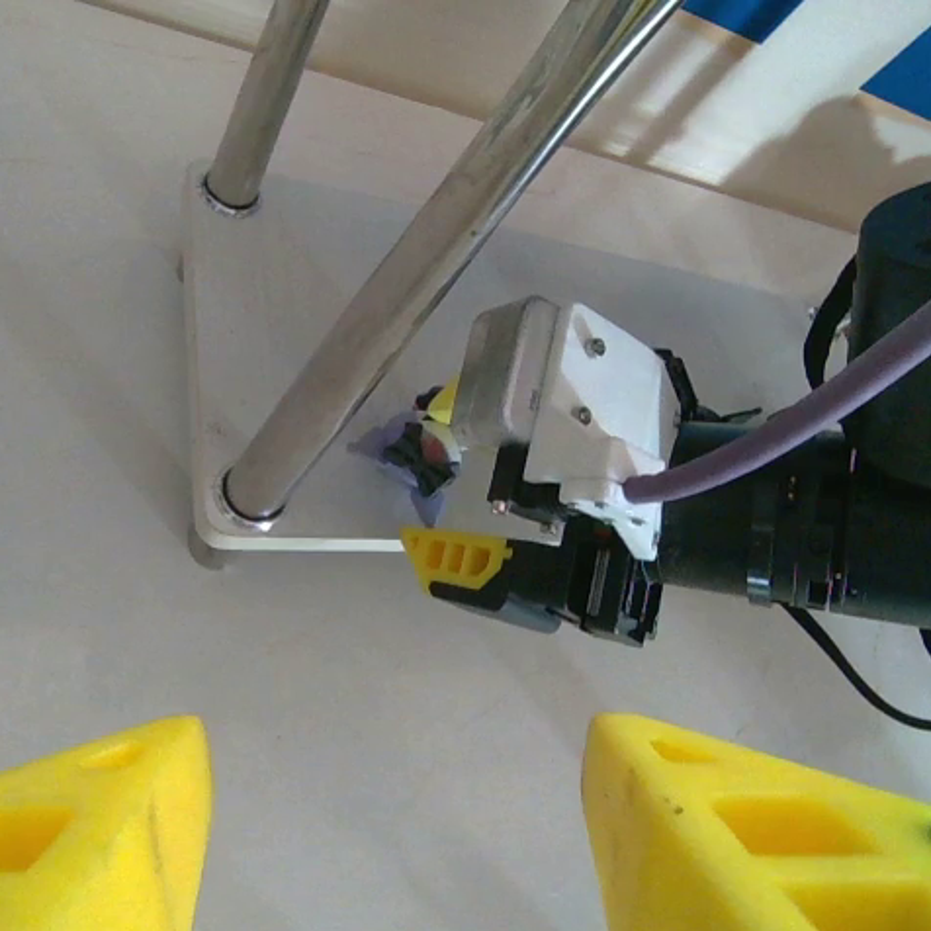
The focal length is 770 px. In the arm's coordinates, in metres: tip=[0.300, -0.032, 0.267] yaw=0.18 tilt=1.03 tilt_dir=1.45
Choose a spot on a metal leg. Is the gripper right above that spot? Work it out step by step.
Metal leg: pixel (384, 294)
Spot straight below the gripper: (110, 854)
Error right in the picture ≈ 0.022 m
Error up in the picture ≈ 0.120 m
Picture right, in the arm's axes = (cos(yaw), sin(yaw)) = (cos(0.18), sin(0.18)) = (0.984, 0.179)
Picture up, in the arm's axes = (-sin(yaw), cos(yaw)) = (-0.179, 0.984)
Move = error right × picture right + error up × picture up = 0.022 × (0.984, 0.179) + 0.120 × (-0.179, 0.984) = (0.000, 0.122) m
New position = tip + move = (0.300, -0.032) + (0.000, 0.122) = (0.300, 0.090) m
Length of the move = √(0.000² + 0.122²) = 0.122 m
Lined up (within 0.02 m)? 0.122 ≥ 0.02, so no
